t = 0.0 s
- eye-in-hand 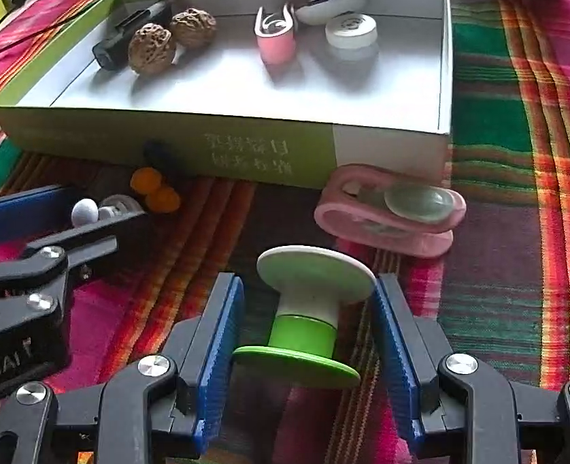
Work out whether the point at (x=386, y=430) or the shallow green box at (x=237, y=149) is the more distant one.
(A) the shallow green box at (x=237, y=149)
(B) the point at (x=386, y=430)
(A)
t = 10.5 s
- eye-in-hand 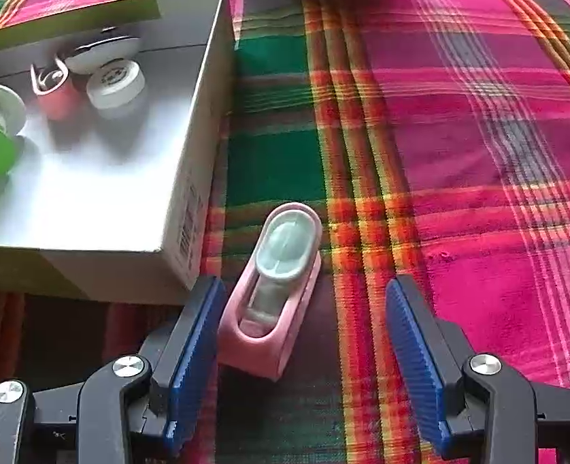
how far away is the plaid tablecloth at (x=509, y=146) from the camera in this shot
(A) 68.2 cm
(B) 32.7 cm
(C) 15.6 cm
(C)
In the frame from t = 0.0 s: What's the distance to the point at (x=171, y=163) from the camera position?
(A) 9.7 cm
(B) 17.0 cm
(B)
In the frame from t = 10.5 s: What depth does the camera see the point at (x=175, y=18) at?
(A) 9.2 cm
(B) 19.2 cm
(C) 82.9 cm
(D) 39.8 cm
(B)
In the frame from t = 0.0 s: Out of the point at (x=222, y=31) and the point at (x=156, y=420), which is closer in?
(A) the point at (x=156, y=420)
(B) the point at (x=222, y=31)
(A)
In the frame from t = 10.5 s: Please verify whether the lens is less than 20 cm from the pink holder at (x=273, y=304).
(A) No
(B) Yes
(B)
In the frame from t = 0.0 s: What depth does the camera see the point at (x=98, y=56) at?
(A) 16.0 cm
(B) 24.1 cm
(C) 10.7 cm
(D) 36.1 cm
(B)
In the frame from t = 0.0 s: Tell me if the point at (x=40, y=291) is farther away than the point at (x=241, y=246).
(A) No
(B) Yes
(A)
